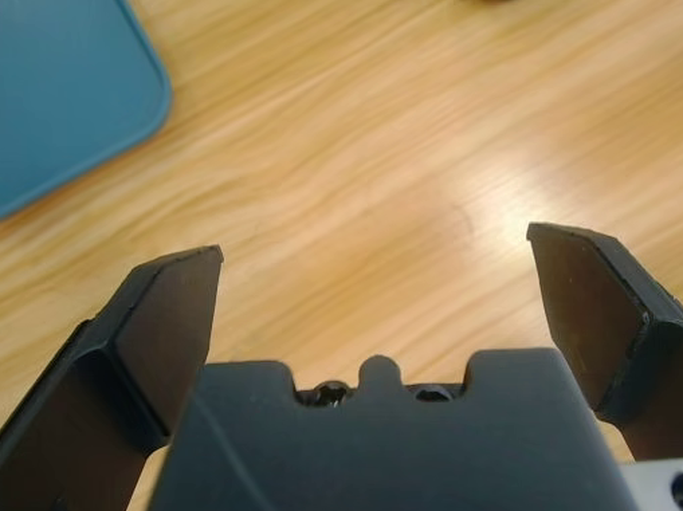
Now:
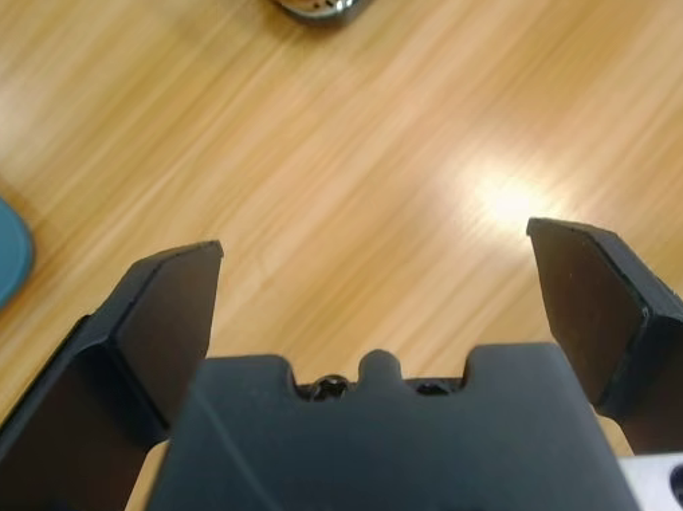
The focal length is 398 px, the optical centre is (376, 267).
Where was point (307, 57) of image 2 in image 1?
[471, 14]
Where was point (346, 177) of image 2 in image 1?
[468, 138]
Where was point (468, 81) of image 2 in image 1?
[604, 87]
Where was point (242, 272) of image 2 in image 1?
[349, 193]
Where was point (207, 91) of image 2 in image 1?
[371, 15]
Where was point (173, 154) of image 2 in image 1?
[322, 64]
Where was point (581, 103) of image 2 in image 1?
out of view
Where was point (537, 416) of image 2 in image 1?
on the gripper
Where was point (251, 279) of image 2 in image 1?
[355, 202]
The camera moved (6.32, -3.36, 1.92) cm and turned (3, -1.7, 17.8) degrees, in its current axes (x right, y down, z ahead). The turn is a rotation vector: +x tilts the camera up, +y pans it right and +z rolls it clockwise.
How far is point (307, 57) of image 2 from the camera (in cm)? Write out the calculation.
Match in image 1: (471, 14)
Lens distortion: small
With the camera's turn undone = (471, 14) rotated by (-3, 1.7, -17.8) degrees = (403, 23)
Parallax in x = 403 - 307 = 96 px
Pixels from centre = 403 - 376 = 27 px
Depth = (focal length × move right - pixels from centre × move ahead) / parallax = (398 × 6.32 - 27 × 1.92) / 96 = (2515.36 - 51.84) / 96 = 2463.52 / 96 = 25.7 cm
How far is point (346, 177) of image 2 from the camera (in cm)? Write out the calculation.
Match in image 1: (468, 138)
Lens distortion: small
With the camera's turn undone = (468, 138) rotated by (-3, 1.7, -17.8) degrees = (438, 136)
Parallax in x = 438 - 346 = 92 px
Pixels from centre = 438 - 376 = 62 px
Depth = (focal length × move right - pixels from centre × move ahead) / parallax = (398 × 6.32 - 62 × 1.92) / 92 = (2515.36 - 119.04) / 92 = 2396.32 / 92 = 26.0 cm
